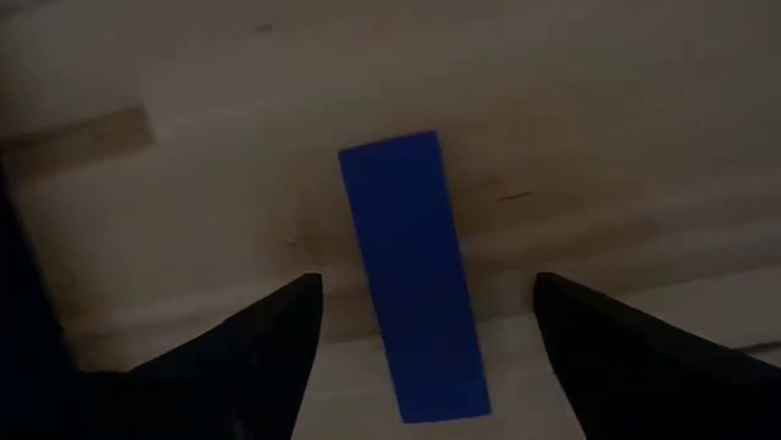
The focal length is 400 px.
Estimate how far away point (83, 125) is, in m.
0.12
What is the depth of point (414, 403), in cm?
11.3
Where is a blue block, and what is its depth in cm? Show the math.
Location: (413, 275)
Edges: (371, 290), (464, 271)
Span in pixels = √((464 - 371)² + (290 - 271)²) = 95 px
True span ≈ 2.6 cm
Depth = focal length · true span / span in pixels = 400 · 2.6 / 95 = 10.9 cm
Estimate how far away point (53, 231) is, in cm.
13.2
